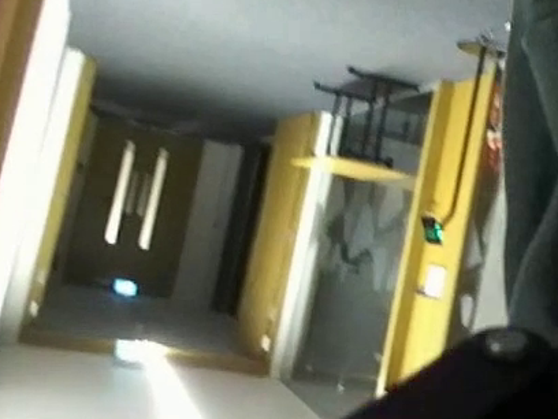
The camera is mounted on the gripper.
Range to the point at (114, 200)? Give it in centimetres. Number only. 790
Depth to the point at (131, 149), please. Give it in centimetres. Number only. 780
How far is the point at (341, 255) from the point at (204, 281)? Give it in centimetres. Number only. 134
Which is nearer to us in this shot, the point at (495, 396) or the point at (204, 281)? point at (495, 396)
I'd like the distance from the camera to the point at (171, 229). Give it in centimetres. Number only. 795
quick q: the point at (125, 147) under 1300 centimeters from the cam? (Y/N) Y
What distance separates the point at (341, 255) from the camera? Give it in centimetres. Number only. 715
